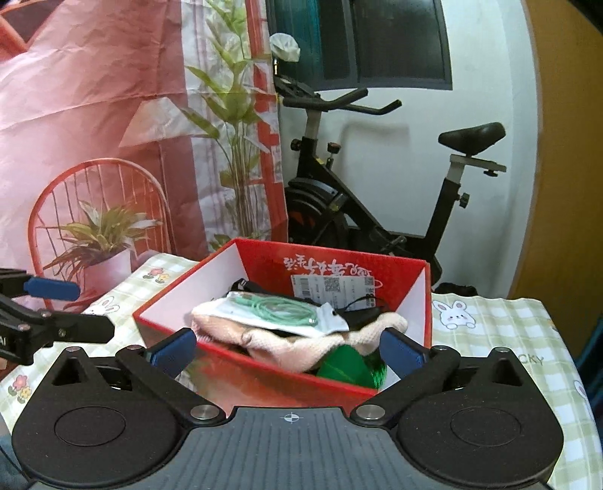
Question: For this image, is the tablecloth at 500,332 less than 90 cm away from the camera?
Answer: yes

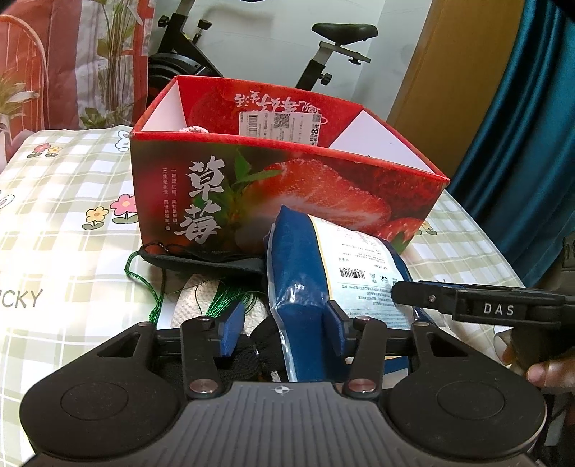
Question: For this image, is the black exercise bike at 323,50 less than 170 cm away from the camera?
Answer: yes

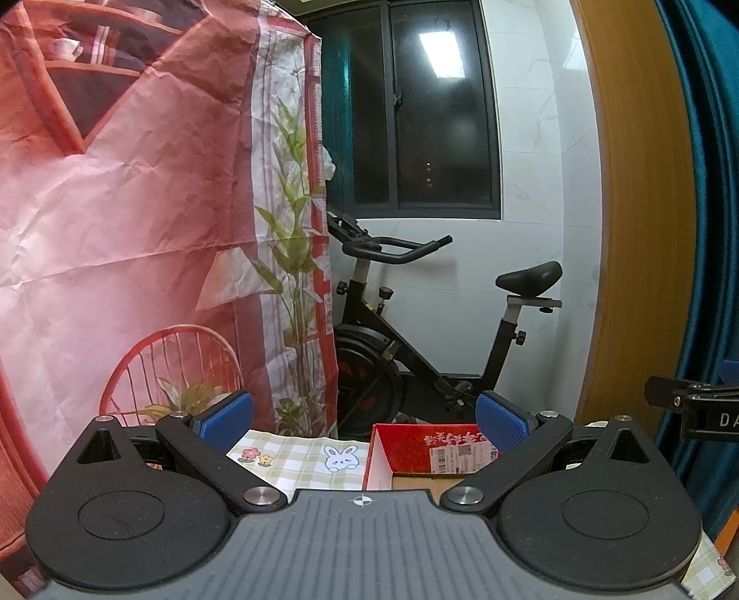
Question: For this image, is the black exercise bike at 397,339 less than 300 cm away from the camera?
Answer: yes

